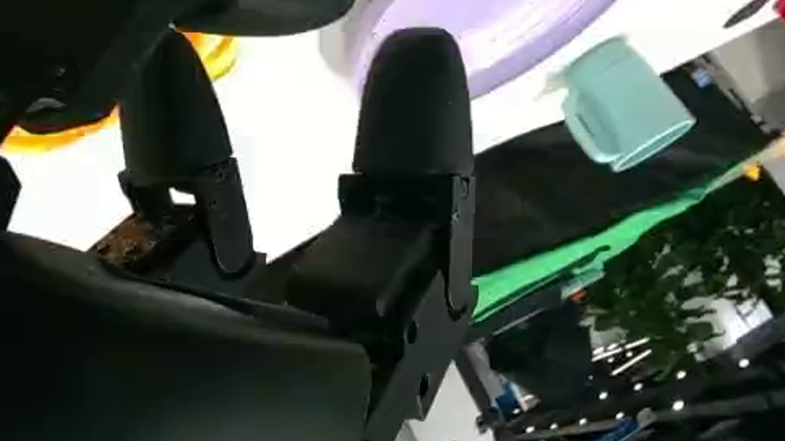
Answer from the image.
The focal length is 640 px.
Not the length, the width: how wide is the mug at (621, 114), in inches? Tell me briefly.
3.3 inches wide.
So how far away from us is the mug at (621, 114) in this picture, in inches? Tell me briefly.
20.5 inches from the camera.
